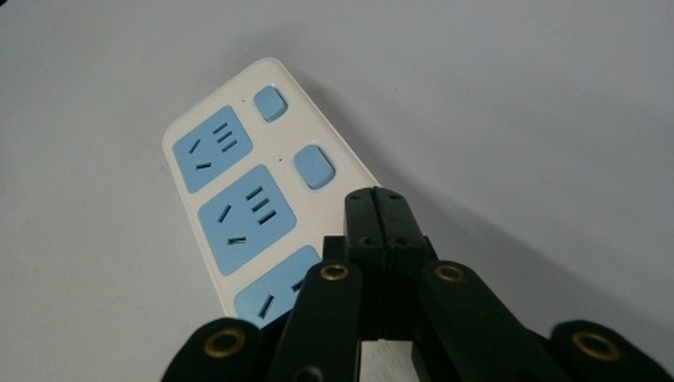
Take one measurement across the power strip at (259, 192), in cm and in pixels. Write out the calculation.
True span ~ 6.8 cm
Endpoints: (198, 242), (334, 132)
Apparent span = sqrt((334 - 198)**2 + (242 - 132)**2) = 175 px
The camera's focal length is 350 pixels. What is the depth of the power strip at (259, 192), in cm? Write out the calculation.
Depth = focal length * true span / apparent span = 350 * 6.8 / 175 = 13.6 cm
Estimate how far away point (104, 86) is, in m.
0.26
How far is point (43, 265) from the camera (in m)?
0.20
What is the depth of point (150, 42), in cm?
26.3
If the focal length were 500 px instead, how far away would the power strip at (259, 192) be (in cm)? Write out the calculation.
Depth = focal length * true span / apparent span = 500 * 6.8 / 175 = 19.4 cm
